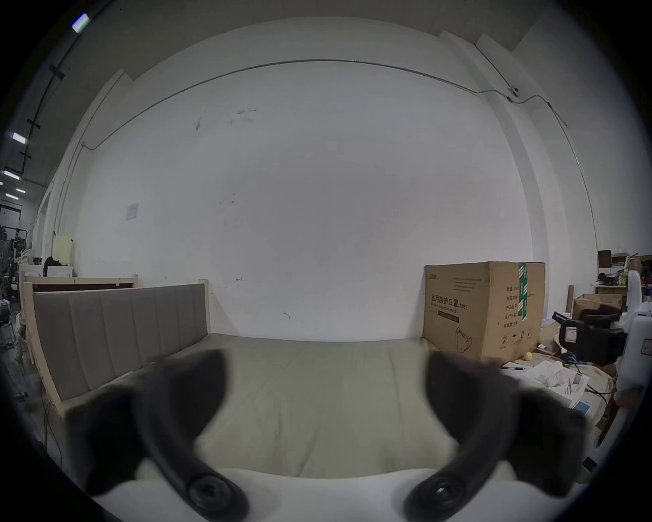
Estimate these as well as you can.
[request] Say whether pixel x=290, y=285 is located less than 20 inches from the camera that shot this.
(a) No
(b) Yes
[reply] a
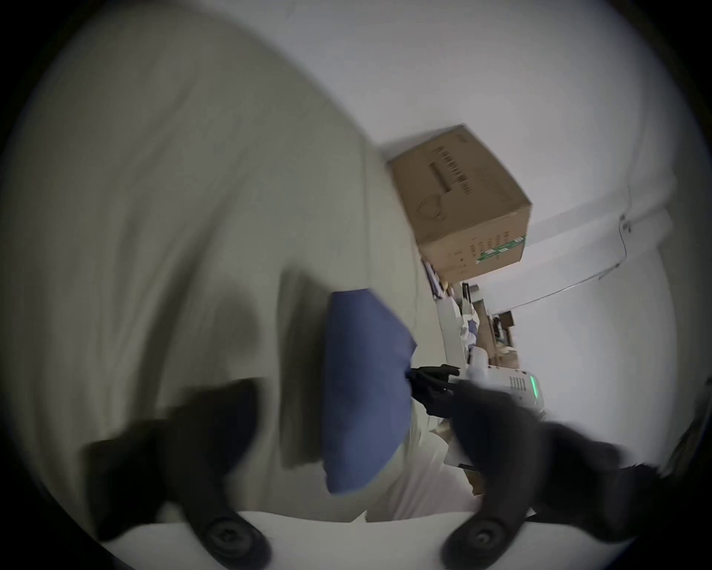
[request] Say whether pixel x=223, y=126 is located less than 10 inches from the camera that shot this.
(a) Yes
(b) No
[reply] a
